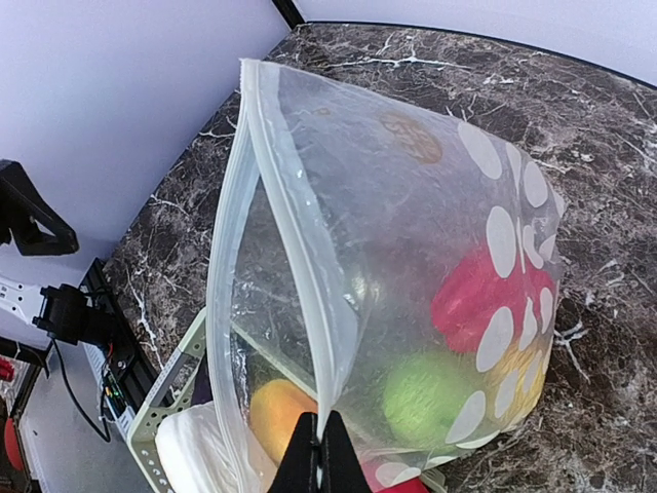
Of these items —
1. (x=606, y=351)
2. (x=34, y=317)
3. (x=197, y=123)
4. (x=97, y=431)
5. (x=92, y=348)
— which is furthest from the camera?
(x=197, y=123)

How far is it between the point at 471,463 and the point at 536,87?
17.64 inches

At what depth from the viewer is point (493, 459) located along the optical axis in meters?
0.24

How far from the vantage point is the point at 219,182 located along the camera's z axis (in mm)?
566

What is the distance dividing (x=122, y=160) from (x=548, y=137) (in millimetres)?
729

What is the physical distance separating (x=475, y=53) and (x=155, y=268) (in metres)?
0.62

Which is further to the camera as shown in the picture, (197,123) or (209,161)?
(197,123)

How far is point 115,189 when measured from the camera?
63.8cm

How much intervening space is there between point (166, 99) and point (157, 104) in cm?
2.3

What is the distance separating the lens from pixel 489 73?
1.362ft

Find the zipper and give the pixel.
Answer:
(290, 220)

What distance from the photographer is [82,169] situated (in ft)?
1.87

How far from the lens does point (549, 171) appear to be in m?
0.33

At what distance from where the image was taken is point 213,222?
531 millimetres

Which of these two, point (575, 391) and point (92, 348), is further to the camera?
point (92, 348)

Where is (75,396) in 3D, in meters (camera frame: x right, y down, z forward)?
(-0.472, 0.289, 0.526)

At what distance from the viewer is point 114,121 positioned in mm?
579

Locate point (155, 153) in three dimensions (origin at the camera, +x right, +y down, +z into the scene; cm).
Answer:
(-34.5, -19.8, 67.2)
